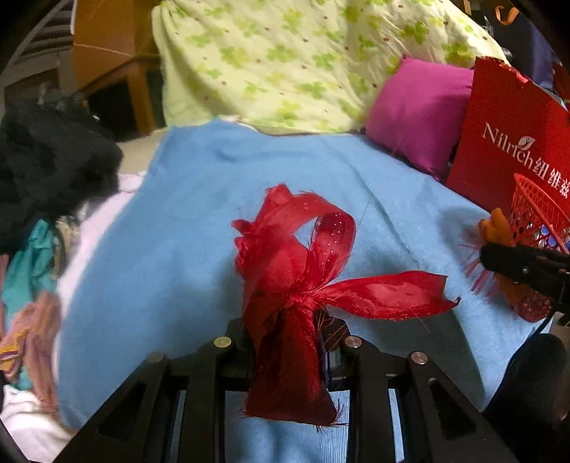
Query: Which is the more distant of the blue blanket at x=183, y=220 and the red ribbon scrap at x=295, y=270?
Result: The blue blanket.
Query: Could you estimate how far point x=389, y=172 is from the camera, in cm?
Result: 45.3 cm.
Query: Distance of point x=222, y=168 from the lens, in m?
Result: 0.507 m.
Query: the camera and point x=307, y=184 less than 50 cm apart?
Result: Yep.
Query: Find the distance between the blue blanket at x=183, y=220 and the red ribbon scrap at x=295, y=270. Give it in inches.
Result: 12.7 in.
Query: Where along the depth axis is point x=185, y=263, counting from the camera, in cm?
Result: 28.0 cm.
